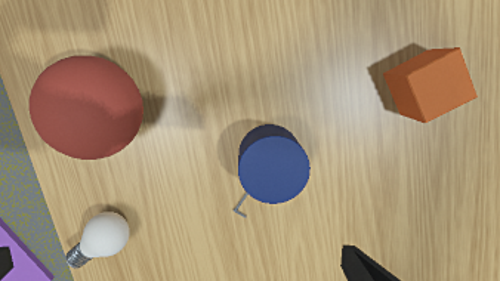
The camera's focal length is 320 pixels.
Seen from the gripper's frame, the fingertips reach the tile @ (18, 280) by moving 17 cm left, 12 cm down and 14 cm forward.
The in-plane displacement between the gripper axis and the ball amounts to 6 cm left and 4 cm up.
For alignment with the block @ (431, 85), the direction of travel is right.
